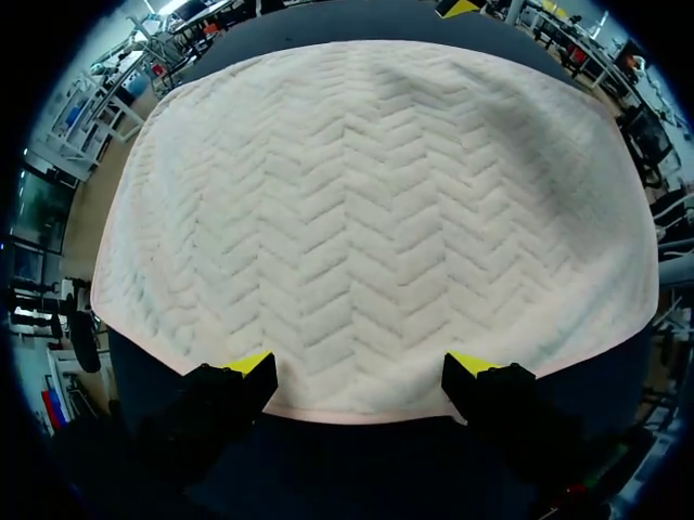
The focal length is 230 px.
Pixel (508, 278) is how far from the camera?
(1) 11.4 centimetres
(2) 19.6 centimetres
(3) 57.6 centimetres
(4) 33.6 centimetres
(1) 11.4 centimetres
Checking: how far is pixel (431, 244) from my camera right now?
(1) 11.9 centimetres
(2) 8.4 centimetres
(1) 11.9 centimetres
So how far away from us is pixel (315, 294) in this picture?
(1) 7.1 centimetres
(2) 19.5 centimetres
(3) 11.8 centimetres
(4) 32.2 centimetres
(3) 11.8 centimetres
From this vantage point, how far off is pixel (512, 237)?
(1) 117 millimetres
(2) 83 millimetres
(1) 117 millimetres
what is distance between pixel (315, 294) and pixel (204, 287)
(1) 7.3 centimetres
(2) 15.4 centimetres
(1) 7.3 centimetres
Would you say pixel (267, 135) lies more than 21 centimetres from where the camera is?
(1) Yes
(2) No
(2) No
